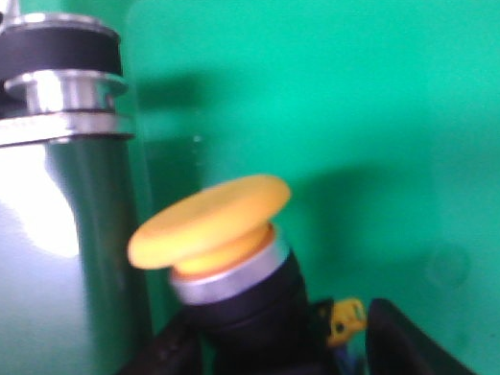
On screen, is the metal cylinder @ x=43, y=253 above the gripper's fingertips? Yes
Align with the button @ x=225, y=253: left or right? Left
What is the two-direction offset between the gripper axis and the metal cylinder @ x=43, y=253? 0.06 m to the left; 0.02 m up
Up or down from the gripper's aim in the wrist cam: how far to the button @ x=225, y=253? 0.03 m up
